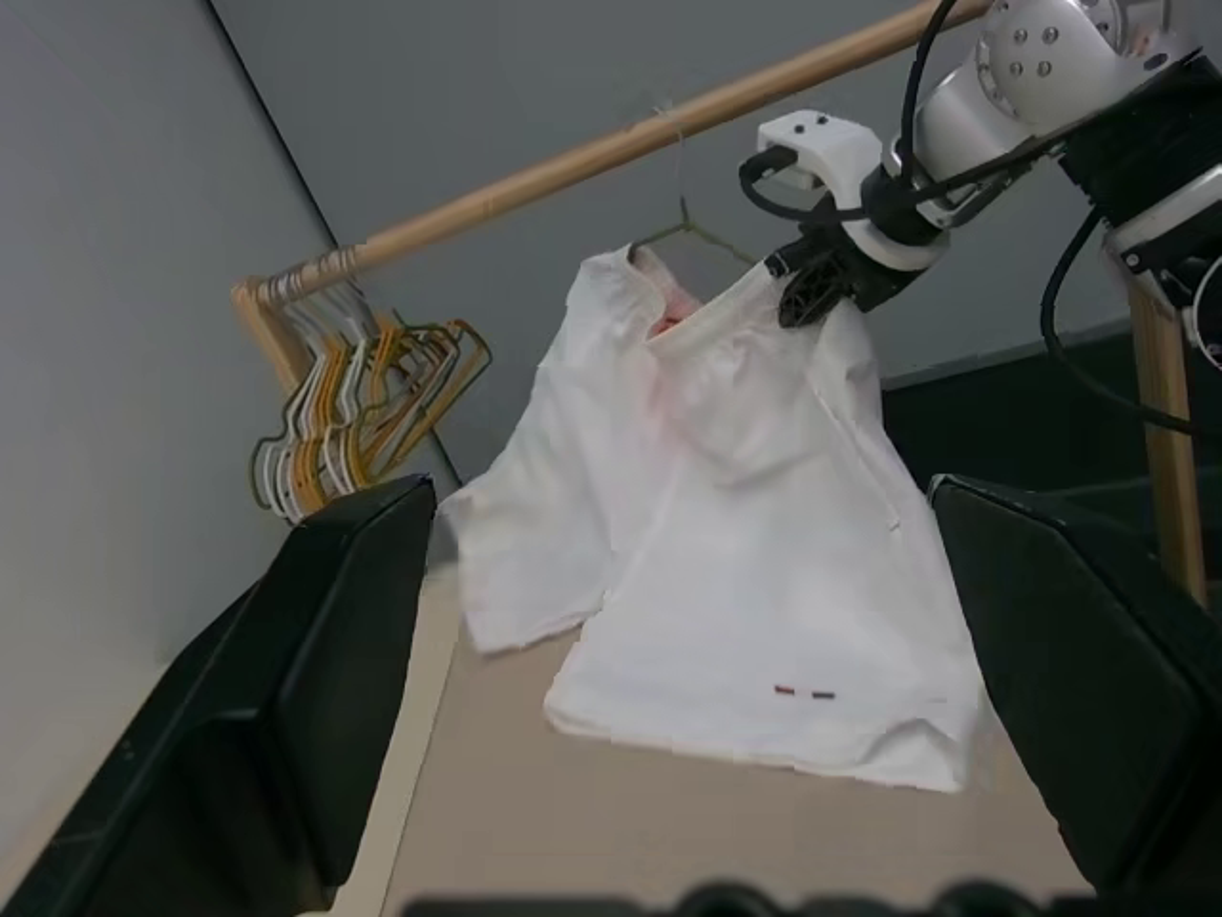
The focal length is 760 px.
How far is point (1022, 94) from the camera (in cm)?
31.3
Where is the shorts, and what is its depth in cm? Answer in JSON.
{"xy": [745, 518], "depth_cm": 49.3}
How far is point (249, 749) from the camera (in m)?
0.060
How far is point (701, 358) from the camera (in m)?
0.495
